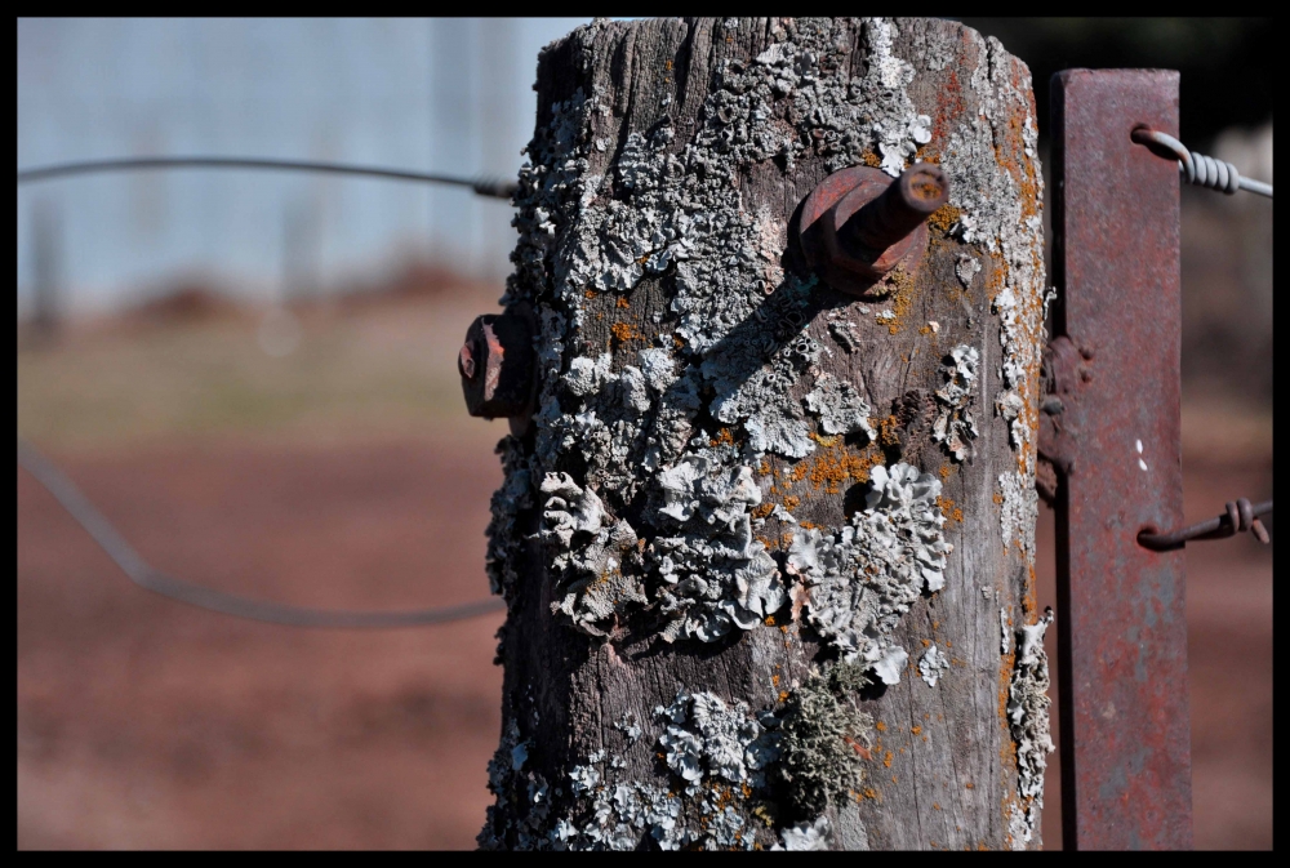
### Depth reading at the rusty bolt at <870, 223> (cm)? Number only.
38.6

### Could you estimate how far the moss clump at <823, 740> is from the camera (cm)? Number only.
40.5

### Checking: how far is the rusty metal stake at <1117, 470> from the rusty bolt at <870, 223> (cm)? Number only.
13.9

### I want to know how far the rusty metal stake at <1117, 470> is from the camera. Report lengths in cm. Number only.
45.9

### Find the depth of the spot at <635, 290>. Report lengths in cm. Number only.
42.6

### Depth reading at the spot at <1013, 225> (cm)? Number only.
43.1

### What distance separates the spot at <1095, 283> from the camera (cm)? Number only.
46.1

